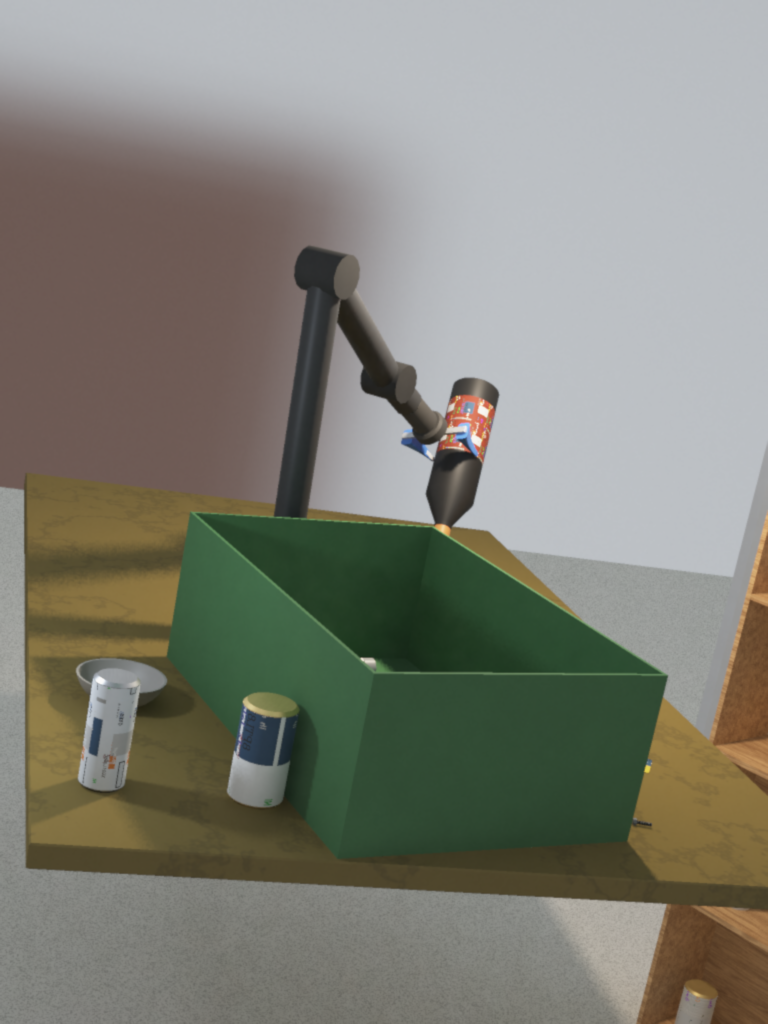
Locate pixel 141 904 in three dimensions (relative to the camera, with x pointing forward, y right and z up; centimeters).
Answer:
(311.2, -51.2, -82.8)

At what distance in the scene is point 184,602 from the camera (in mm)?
2088

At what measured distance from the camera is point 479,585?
2.144 metres

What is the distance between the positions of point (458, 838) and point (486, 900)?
5.925ft

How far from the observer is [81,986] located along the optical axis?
2784 millimetres

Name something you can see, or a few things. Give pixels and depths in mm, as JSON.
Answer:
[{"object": "can", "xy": [109, 730], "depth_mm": 1654}]

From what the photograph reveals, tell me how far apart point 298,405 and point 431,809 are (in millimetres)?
733

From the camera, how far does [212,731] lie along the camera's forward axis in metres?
1.907

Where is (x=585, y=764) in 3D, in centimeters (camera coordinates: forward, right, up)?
(175.1, 23.9, -30.0)

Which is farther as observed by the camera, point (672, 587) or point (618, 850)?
point (672, 587)

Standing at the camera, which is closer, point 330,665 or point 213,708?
point 330,665

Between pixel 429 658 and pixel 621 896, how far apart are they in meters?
0.618

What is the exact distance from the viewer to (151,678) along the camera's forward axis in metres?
1.977

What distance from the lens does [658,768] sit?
6.814ft

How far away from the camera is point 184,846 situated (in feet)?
5.218

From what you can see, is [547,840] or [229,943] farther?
[229,943]

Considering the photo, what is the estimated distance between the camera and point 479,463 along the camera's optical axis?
2.632m

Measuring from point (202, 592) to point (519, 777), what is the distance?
553 mm
